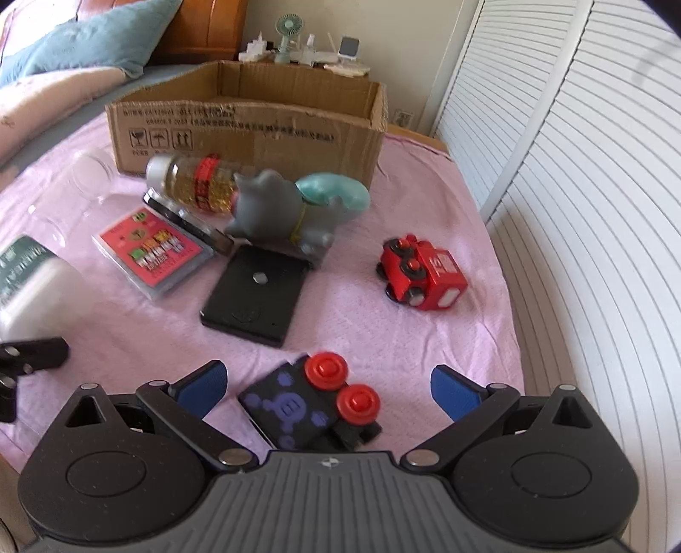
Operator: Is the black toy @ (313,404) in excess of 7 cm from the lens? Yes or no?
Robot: Yes.
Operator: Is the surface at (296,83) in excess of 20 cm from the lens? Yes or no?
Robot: Yes.
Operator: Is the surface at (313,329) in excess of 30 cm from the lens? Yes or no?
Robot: No.
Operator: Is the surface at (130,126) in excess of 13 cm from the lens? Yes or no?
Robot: Yes.
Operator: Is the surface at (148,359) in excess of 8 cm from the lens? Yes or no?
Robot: Yes.
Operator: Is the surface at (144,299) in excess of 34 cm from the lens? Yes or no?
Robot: No.
